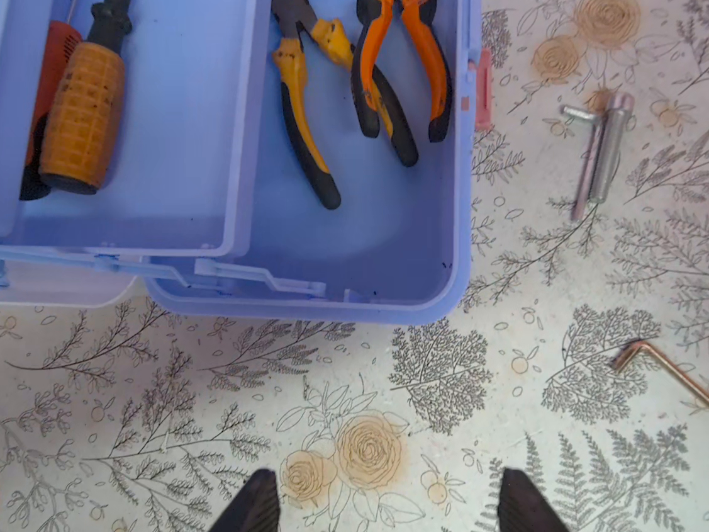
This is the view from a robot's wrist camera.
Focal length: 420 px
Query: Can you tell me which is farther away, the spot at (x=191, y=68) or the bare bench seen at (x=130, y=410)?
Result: bare bench seen at (x=130, y=410)
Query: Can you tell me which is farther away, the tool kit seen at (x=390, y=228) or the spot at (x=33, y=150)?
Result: tool kit seen at (x=390, y=228)
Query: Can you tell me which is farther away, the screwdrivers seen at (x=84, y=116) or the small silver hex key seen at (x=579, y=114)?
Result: small silver hex key
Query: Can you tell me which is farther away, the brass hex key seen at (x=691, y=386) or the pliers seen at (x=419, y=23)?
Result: pliers
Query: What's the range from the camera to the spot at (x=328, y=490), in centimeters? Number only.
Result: 25.1
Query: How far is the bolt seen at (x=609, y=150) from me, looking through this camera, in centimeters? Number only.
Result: 23.7
